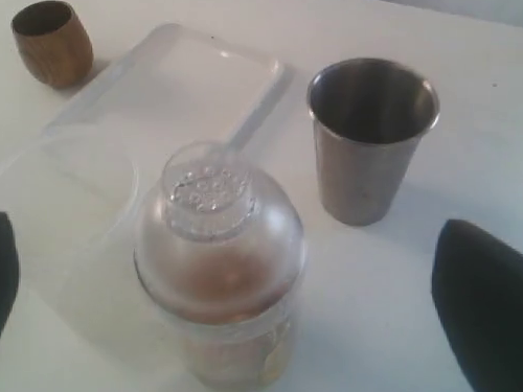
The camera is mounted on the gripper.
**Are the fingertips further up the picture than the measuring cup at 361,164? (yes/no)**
No.

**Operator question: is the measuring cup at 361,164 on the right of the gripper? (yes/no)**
Yes

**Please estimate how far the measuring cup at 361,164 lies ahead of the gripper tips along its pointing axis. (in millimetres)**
The measuring cup at 361,164: 220 mm.

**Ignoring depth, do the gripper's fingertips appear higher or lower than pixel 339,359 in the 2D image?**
The gripper's fingertips are higher in the 2D image.

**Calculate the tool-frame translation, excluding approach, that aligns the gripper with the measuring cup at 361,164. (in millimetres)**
Move the gripper 96 mm to the right and 71 mm down.

